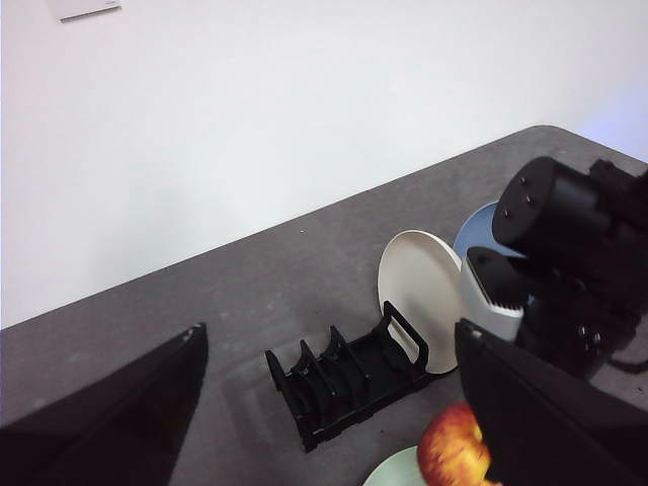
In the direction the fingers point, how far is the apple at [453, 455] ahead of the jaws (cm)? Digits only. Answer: 17.1
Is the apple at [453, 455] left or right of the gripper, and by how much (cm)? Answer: right 9.7
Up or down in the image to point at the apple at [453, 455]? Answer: down
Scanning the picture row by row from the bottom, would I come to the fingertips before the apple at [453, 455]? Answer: no
